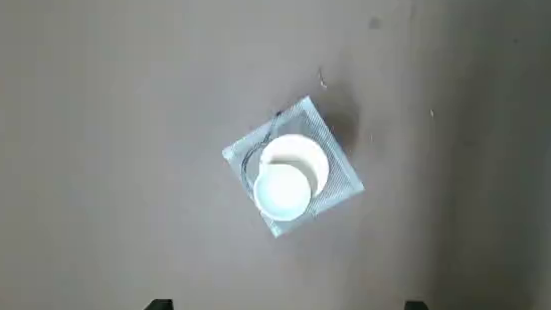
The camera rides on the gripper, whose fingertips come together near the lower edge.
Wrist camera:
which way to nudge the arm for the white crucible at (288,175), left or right left
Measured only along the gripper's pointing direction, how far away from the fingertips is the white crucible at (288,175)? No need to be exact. roughly 29 centimeters
